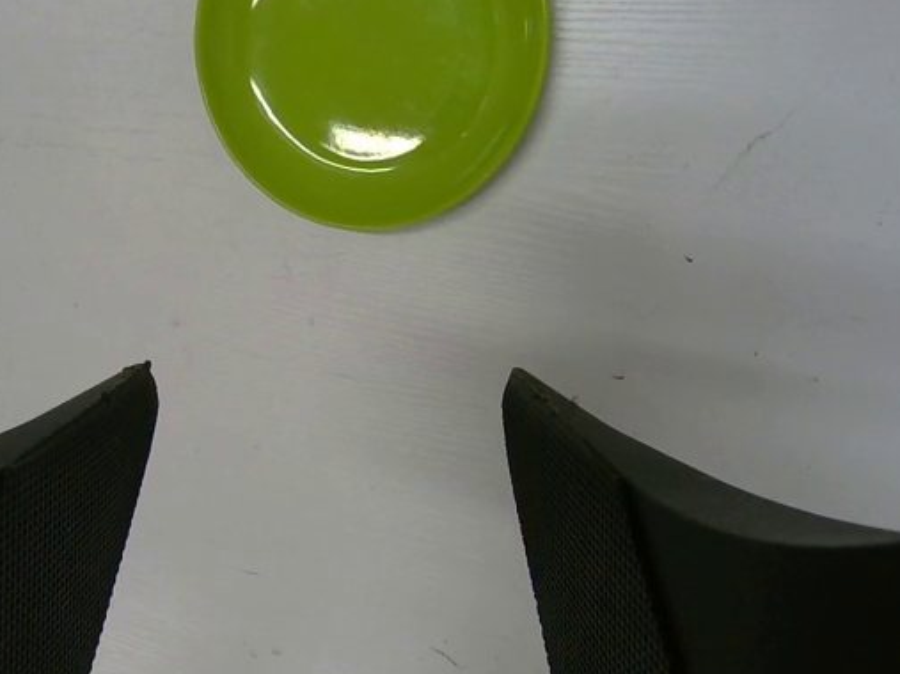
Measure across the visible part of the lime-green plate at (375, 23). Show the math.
Actual size ≈ 15.0 cm
Edges: (196, 49), (547, 49)
Size in pixels = 547 - 196 = 351 px
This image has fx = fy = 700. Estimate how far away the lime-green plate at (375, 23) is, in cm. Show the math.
Depth = focal length × actual size / size in pixels = 700 × 15.0 / 351 = 29.9 cm
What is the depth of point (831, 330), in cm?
26.6
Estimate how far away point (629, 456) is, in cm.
9.5
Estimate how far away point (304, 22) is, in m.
0.296
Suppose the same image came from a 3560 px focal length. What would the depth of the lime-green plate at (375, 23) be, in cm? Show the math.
Depth = focal length × actual size / size in pixels = 3560 × 15.0 / 351 = 152.1 cm
